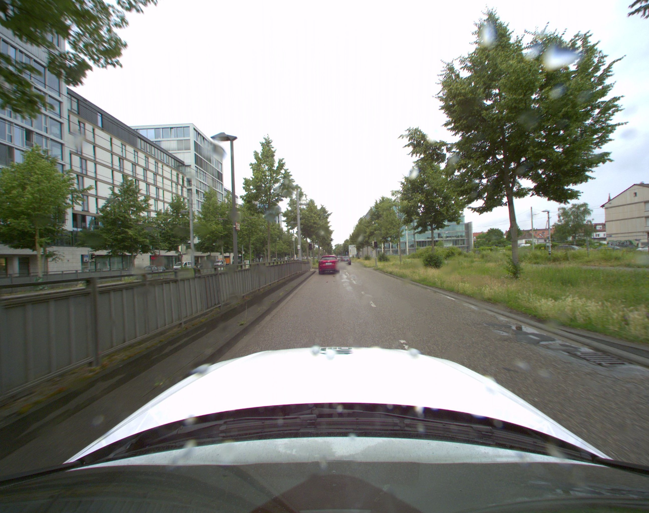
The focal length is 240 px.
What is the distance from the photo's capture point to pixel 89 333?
8.19 feet

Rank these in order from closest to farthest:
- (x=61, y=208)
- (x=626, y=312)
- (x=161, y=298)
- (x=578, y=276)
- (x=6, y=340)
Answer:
1. (x=6, y=340)
2. (x=161, y=298)
3. (x=626, y=312)
4. (x=578, y=276)
5. (x=61, y=208)

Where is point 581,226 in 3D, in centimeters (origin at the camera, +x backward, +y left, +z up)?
(-5780, -5997, 678)

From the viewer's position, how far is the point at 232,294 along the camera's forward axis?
6110 mm

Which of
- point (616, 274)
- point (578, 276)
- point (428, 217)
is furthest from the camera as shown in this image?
point (428, 217)

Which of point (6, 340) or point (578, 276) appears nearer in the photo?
point (6, 340)

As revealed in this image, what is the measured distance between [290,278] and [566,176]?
13015mm

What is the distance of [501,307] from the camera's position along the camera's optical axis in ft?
22.0

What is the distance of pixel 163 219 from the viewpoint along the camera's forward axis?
39.4 meters

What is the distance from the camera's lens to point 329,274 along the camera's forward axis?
2049 cm

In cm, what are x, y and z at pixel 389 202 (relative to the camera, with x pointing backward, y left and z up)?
(-2993, -744, 638)

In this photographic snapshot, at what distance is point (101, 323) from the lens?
2.65 metres

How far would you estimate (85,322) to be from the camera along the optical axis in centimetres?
247

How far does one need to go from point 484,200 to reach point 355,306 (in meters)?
9.33

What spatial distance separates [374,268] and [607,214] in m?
60.4

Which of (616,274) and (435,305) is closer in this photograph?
(435,305)

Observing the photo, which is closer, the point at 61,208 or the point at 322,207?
the point at 61,208

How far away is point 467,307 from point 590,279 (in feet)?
23.6

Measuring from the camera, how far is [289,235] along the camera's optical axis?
79.6 metres

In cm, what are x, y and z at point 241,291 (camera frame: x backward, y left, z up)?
(-671, 242, -101)

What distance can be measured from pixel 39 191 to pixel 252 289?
12.7 metres

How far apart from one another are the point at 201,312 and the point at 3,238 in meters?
30.0

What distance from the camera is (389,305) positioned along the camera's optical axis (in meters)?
7.39
